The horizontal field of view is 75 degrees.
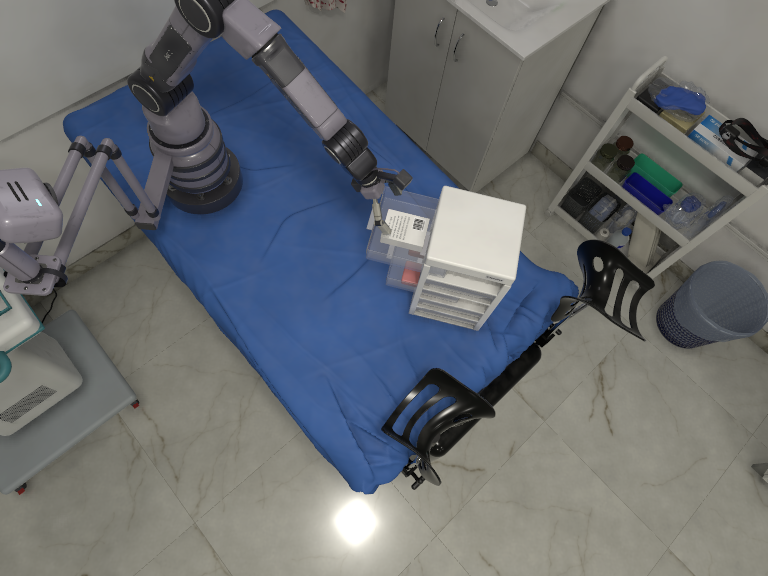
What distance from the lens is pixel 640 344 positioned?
84.20 inches

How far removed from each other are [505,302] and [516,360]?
17.6 centimetres

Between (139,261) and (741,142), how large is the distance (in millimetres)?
2244

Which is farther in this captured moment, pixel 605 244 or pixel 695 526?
pixel 695 526

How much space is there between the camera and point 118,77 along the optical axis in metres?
1.535

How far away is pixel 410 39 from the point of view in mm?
1978

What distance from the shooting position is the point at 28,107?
1412 millimetres

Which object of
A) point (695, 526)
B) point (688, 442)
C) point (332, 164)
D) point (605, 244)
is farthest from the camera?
point (688, 442)

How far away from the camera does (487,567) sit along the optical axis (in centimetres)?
176.4

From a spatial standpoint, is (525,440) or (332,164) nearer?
(332,164)

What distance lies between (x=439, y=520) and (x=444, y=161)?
150.7cm

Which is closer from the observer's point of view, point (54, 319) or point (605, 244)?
point (605, 244)

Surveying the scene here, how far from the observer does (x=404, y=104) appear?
228.0cm

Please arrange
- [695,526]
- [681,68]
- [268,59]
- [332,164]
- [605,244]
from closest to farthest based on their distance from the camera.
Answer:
[268,59], [605,244], [332,164], [681,68], [695,526]

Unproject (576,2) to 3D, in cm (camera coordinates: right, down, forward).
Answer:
(65.8, -97.5, 172.1)

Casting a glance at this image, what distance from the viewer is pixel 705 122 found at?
1.616 metres

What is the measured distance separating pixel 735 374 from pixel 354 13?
2.197 m

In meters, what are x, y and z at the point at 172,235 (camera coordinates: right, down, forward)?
(-0.538, -0.133, 1.281)

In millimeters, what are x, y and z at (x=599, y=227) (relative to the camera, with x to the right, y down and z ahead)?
(945, -265, 2208)

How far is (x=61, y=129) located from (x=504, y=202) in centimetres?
139.9

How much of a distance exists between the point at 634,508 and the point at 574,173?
131.6 centimetres

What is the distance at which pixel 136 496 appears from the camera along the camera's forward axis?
177.7 centimetres

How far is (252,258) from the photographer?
1.274 meters
